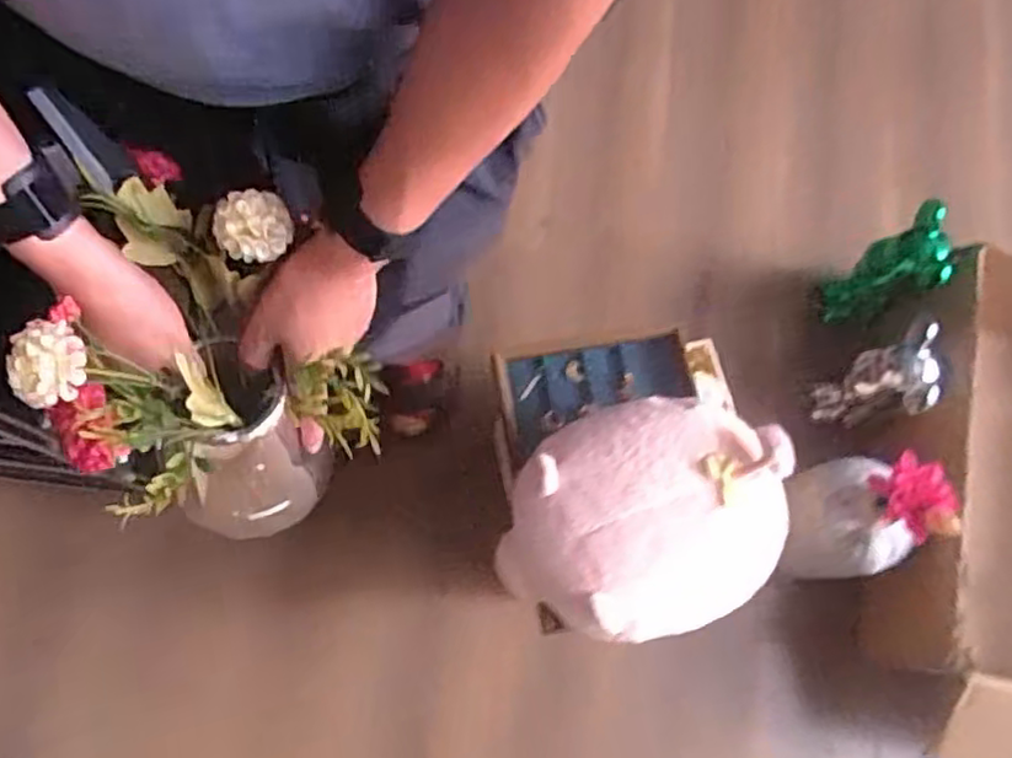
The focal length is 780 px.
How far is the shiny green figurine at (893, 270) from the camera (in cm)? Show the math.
Edge pixels: (817, 314), (947, 213)
Physical size ~ 26.7 cm
Size in pixels = sqrt((947 - 817)**2 + (314 - 213)**2) = 165 px
Depth = focal length * physical size / size in pixels = 780 * 26.7 / 165 = 126.2 cm
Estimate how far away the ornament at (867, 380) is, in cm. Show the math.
Edge pixels: (806, 408), (939, 333)
Physical size ~ 24.1 cm
Size in pixels = sqrt((939 - 806)**2 + (408 - 333)**2) = 153 px
Depth = focal length * physical size / size in pixels = 780 * 24.1 / 153 = 122.9 cm
